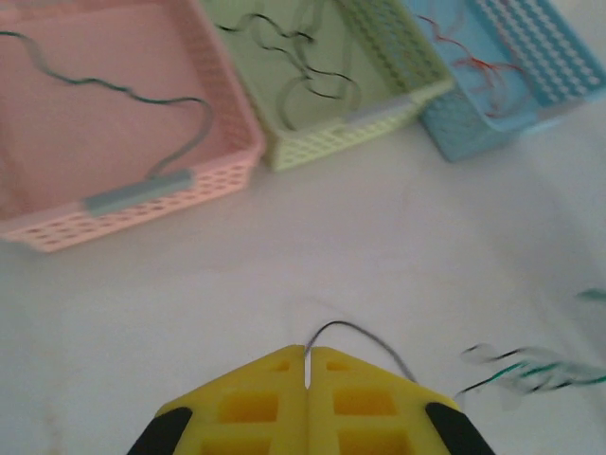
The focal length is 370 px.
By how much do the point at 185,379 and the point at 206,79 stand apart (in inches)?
11.43

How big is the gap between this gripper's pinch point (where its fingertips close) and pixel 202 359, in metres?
0.25

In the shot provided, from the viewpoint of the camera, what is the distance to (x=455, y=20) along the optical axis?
540 millimetres

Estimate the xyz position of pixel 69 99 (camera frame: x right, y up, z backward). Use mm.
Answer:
(-238, 130, -375)

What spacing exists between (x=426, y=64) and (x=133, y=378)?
0.42 m

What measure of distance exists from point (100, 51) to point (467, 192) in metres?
0.44

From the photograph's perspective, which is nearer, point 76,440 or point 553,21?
point 76,440

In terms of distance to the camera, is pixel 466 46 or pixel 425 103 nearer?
pixel 425 103

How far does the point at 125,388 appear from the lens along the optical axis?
29.7cm

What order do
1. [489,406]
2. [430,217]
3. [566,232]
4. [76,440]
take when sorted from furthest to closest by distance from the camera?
[566,232]
[430,217]
[489,406]
[76,440]

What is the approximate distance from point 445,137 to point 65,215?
1.259 ft

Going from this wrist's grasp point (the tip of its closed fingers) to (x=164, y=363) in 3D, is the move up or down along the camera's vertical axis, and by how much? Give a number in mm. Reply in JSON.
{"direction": "down", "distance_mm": 79}

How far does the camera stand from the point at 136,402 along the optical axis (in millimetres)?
295

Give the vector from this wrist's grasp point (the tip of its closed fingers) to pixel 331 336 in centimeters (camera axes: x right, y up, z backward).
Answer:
(2.5, -6.7, -25.0)

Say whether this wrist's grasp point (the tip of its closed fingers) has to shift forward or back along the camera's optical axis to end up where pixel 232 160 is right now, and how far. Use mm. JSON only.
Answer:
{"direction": "forward", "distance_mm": 206}

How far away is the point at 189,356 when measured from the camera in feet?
1.03

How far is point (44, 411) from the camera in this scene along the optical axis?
282mm

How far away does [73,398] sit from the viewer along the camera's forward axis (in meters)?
0.29

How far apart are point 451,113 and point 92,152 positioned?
37.4 centimetres

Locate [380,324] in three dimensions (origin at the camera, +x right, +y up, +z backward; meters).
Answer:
(0.074, -0.094, -0.357)

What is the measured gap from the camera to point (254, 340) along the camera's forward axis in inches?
12.97

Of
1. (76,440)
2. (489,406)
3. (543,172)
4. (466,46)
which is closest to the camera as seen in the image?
(76,440)

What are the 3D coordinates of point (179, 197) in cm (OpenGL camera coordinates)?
(-11.1, 2.6, -33.1)

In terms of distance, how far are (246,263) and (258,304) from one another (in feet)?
0.13

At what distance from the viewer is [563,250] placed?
43.2 cm

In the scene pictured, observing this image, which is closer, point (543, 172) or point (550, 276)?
point (550, 276)

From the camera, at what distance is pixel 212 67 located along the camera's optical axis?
0.36 meters
